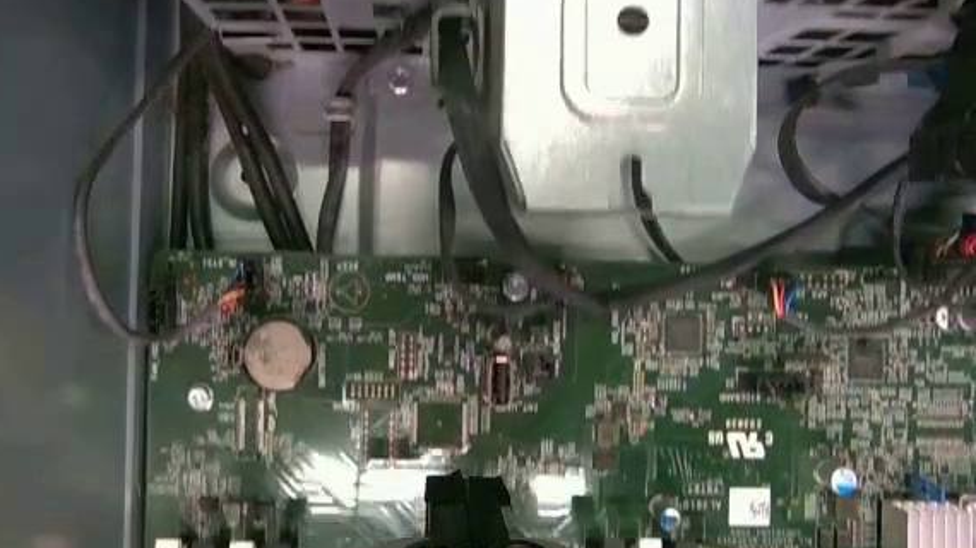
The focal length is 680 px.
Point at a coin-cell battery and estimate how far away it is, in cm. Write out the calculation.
Pixel: (276, 355)
Endpoints: (252, 379), (301, 331)
Apparent size = sqrt((301 - 252)^2 + (379 - 331)^2) = 69 px
Actual size: about 2.0 cm
Depth = focal length * actual size / apparent size = 680 * 2.0 / 69 = 19.7 cm
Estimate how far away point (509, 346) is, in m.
0.199
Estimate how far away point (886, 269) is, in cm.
21.4
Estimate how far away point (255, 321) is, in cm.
20.7
